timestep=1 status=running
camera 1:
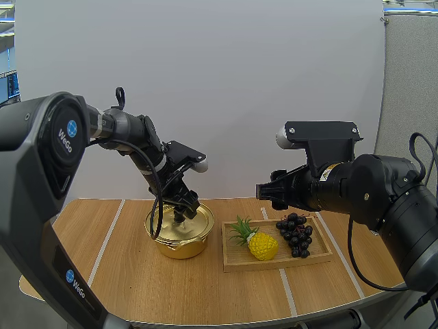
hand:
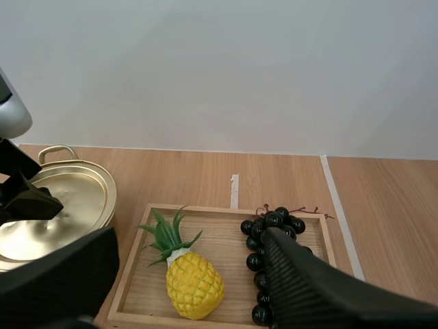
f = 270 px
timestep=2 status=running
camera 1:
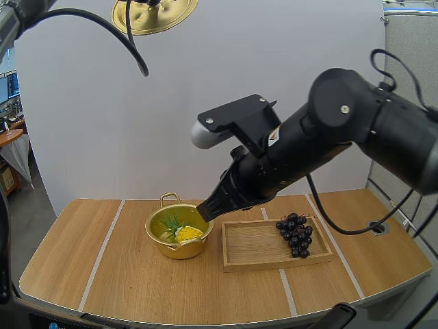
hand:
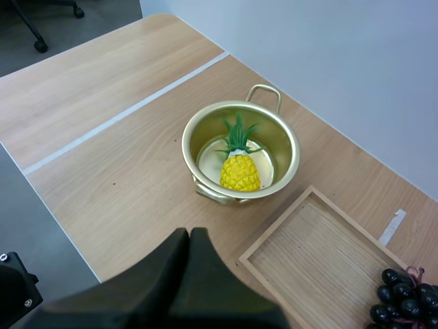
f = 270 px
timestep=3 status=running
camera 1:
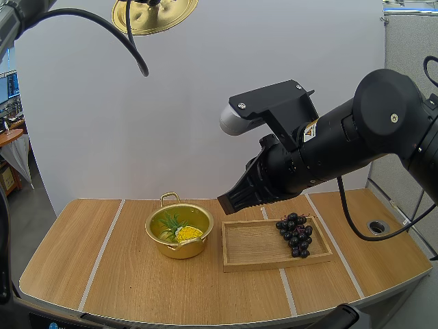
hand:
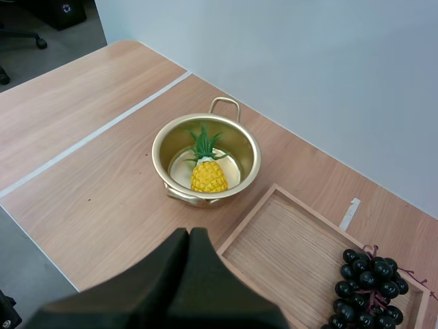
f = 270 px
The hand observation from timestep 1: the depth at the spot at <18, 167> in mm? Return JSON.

{"value_mm": 293}

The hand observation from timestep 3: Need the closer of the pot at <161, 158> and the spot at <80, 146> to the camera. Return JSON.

{"value": "pot at <161, 158>"}

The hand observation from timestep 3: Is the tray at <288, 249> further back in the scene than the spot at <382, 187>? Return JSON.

{"value": false}

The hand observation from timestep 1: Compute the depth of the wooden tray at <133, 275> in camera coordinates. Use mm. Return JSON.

{"value_mm": 337}

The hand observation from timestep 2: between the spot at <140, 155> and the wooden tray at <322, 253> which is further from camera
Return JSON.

{"value": "spot at <140, 155>"}

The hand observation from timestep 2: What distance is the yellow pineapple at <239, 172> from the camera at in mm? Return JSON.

{"value_mm": 365}

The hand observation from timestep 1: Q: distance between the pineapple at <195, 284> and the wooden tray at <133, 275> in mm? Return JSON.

{"value_mm": 108}

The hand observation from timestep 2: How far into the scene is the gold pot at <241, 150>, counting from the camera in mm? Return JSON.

{"value_mm": 398}

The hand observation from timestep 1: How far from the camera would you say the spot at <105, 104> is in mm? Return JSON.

{"value_mm": 458}

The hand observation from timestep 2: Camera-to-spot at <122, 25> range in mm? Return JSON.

{"value_mm": 1831}

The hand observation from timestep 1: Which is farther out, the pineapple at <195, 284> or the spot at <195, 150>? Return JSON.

{"value": "spot at <195, 150>"}

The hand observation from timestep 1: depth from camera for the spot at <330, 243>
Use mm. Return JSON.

{"value_mm": 372}

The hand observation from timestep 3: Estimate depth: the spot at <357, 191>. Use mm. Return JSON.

{"value_mm": 481}

